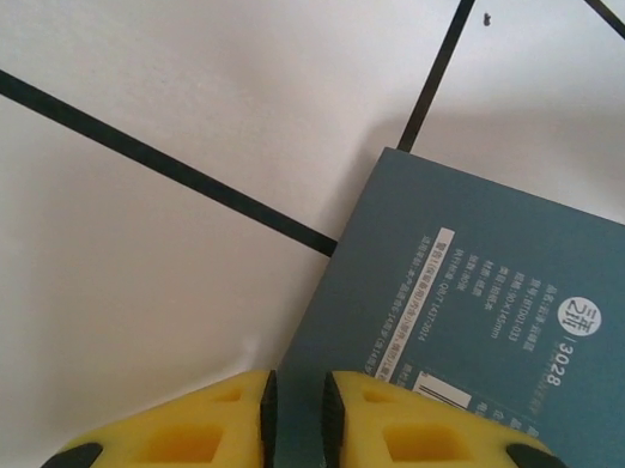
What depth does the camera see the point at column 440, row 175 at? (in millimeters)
104 mm
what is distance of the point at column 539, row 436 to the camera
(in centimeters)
8.5 cm
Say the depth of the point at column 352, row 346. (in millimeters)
98 mm
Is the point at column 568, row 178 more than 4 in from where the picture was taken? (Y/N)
Y
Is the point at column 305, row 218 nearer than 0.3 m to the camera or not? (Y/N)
Y
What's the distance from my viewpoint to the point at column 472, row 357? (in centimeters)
9.2 cm
